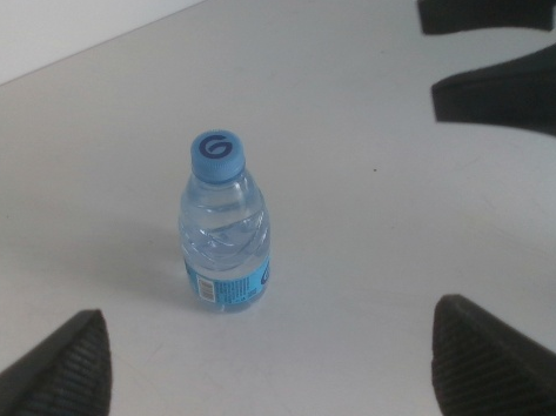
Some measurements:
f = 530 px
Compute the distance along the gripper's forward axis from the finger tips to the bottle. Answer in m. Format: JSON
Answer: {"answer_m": 0.209}
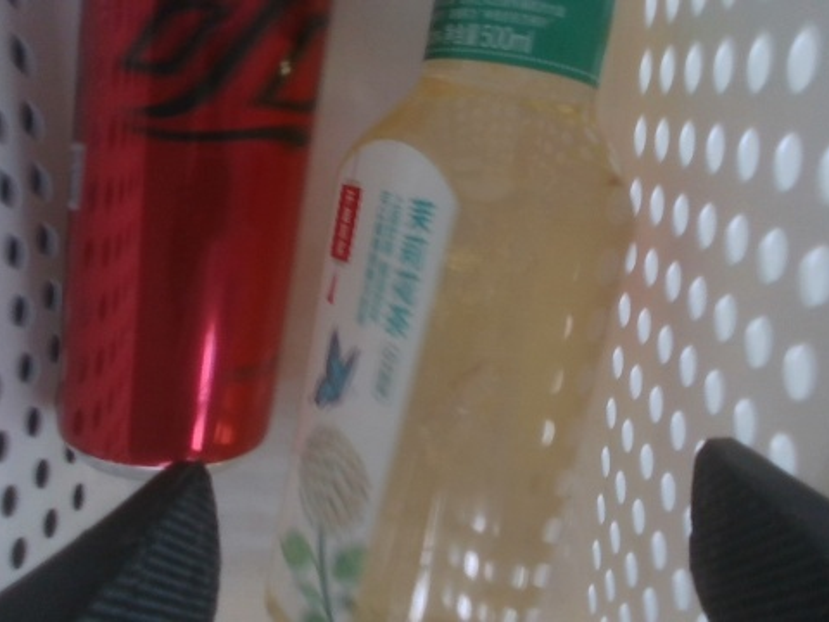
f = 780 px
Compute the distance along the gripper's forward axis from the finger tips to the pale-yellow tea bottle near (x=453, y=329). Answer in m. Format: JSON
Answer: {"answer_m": 0.055}
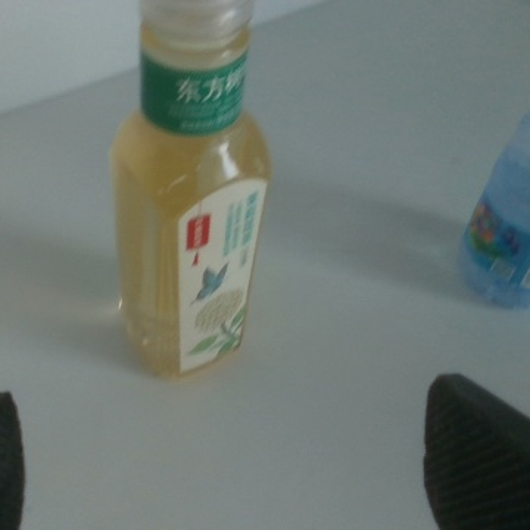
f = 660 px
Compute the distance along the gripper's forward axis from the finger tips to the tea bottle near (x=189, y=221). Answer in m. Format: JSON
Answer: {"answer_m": 0.157}
